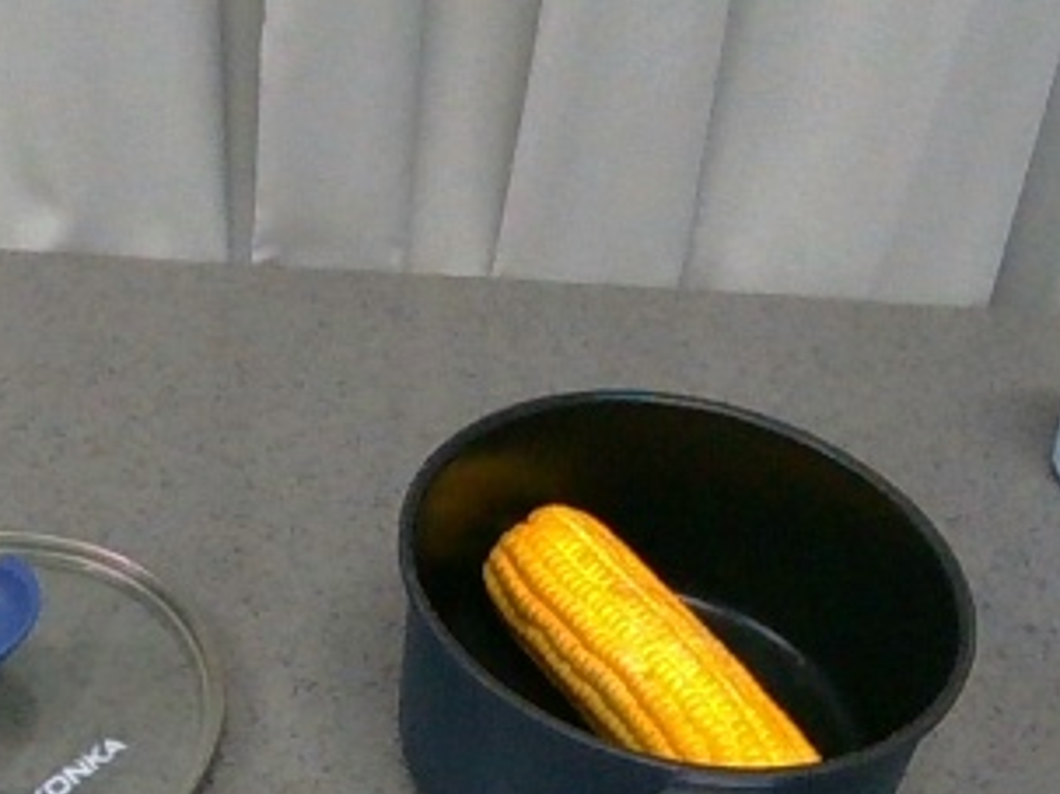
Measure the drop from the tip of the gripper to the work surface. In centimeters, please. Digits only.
27.7
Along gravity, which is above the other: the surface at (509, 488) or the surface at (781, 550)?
surface at (509, 488)
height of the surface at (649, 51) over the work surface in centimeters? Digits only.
13.1
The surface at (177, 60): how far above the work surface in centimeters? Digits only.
11.0
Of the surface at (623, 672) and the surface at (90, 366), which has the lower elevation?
surface at (90, 366)
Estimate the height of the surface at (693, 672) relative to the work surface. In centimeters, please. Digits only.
6.4
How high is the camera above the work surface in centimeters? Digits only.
34.9
